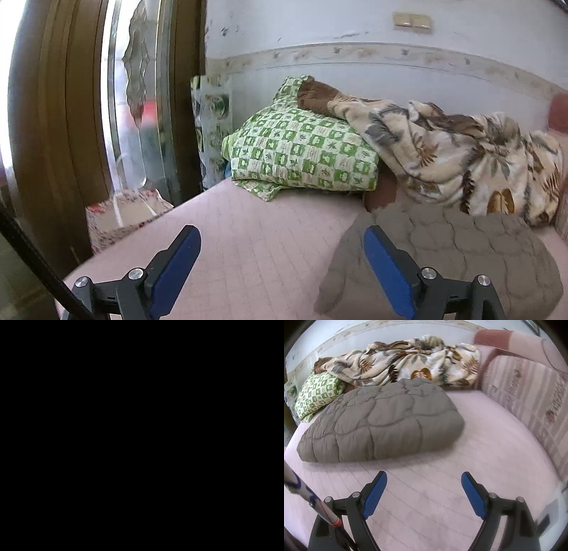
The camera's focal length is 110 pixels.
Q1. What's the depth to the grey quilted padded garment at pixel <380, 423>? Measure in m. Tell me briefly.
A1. 0.205 m or so.

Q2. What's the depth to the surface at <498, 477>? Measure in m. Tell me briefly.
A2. 0.203 m or so.

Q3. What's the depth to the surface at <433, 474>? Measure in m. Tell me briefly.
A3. 0.226 m or so.

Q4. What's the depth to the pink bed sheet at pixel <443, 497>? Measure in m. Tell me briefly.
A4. 0.188 m or so.

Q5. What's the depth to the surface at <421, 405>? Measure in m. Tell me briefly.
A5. 0.236 m or so.

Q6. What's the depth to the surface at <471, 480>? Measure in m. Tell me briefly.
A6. 0.091 m or so.

